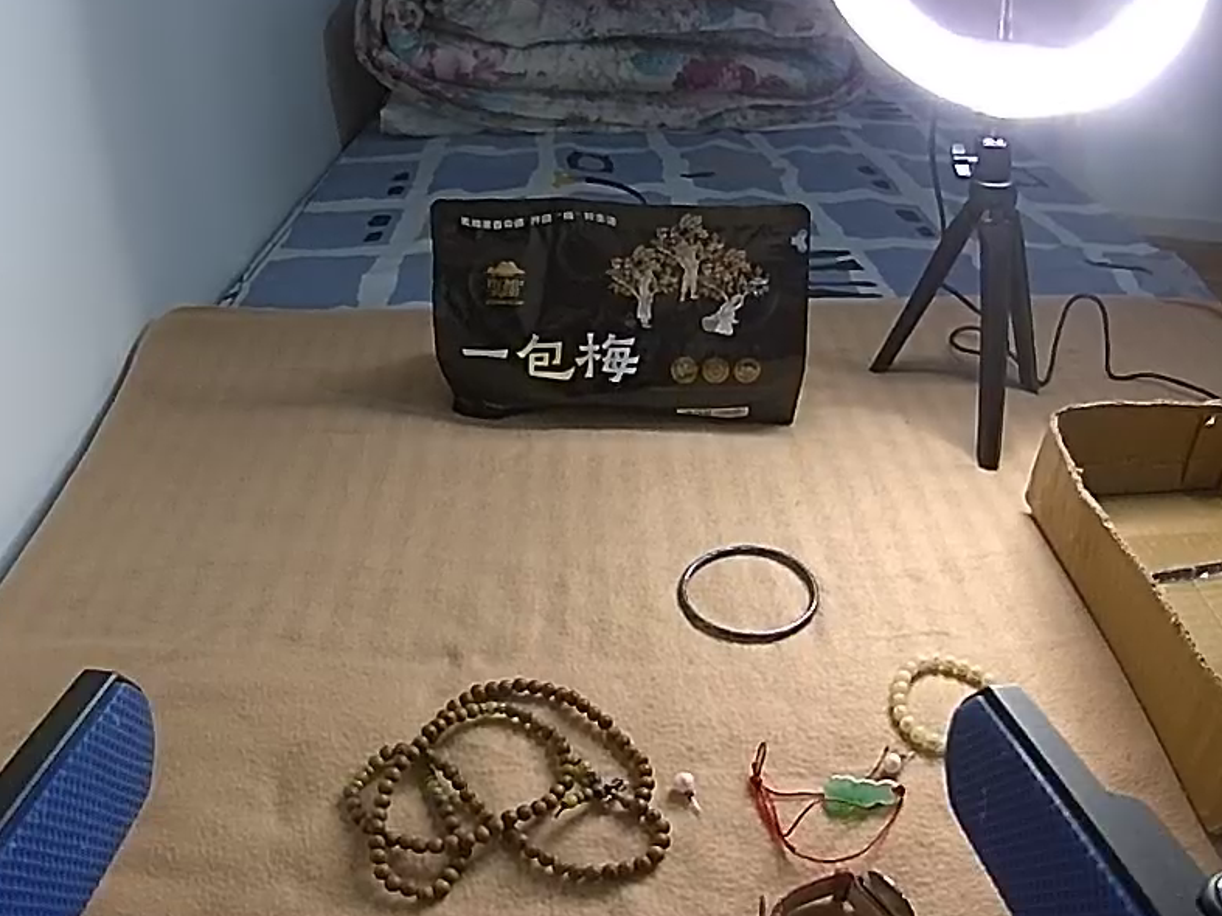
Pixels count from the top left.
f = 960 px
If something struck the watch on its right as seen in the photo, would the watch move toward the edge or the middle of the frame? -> the middle
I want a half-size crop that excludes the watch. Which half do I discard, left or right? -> right
